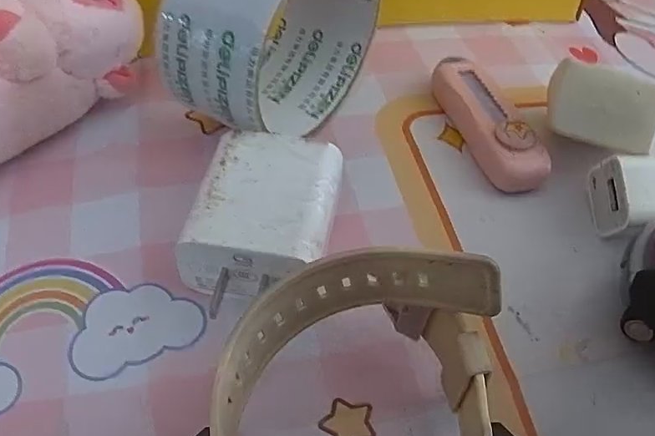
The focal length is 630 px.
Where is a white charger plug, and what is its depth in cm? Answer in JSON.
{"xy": [264, 210], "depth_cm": 18.5}
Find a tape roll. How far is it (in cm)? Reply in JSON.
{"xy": [269, 9], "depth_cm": 17.5}
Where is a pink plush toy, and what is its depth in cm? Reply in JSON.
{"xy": [0, 63], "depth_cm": 18.2}
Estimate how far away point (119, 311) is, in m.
0.192
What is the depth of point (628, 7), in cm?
34.0
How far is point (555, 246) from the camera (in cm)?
22.0
